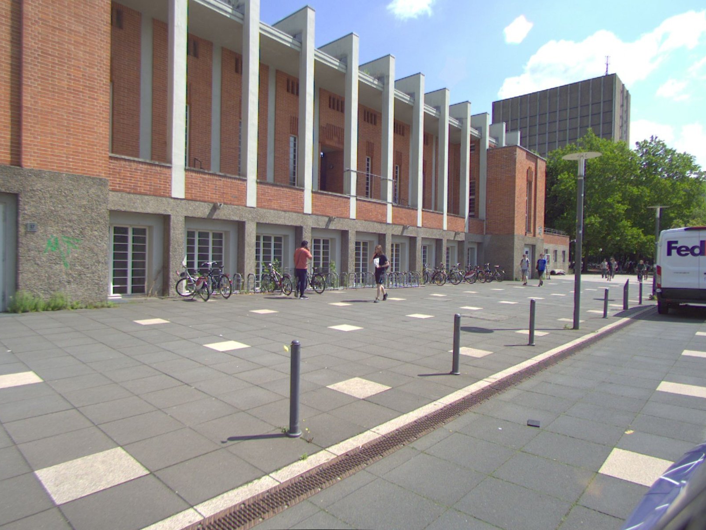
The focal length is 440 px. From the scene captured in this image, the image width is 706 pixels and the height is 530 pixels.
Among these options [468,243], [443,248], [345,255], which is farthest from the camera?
[468,243]

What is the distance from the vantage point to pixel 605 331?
32.9 feet

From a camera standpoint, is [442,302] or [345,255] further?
[345,255]

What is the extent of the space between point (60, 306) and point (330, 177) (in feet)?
57.1

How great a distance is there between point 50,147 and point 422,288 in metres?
15.2

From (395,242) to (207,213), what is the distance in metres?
12.5

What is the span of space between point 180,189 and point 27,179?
5140 millimetres

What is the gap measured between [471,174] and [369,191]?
10.3 meters

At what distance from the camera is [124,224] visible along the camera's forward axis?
44.1 ft

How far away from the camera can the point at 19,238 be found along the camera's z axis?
9.01m

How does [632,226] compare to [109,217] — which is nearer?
[109,217]

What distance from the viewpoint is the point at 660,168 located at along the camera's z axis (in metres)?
60.2

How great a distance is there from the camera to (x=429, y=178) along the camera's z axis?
30728 millimetres

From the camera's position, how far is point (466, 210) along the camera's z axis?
29546mm

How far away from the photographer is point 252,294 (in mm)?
14507

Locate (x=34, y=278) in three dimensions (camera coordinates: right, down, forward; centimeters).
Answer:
(-706, 30, 923)

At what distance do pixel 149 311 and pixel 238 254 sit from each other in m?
6.52

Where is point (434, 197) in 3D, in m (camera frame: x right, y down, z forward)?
(5.73, -4.63, 31.42)

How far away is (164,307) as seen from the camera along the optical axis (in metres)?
10.9

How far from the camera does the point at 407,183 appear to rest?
94.2ft

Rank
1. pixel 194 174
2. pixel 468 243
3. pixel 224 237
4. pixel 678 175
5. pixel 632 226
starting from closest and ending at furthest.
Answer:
pixel 194 174 < pixel 224 237 < pixel 468 243 < pixel 632 226 < pixel 678 175

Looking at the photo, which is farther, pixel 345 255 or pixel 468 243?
pixel 468 243

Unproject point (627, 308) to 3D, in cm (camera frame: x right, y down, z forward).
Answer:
(874, 134, 1472)
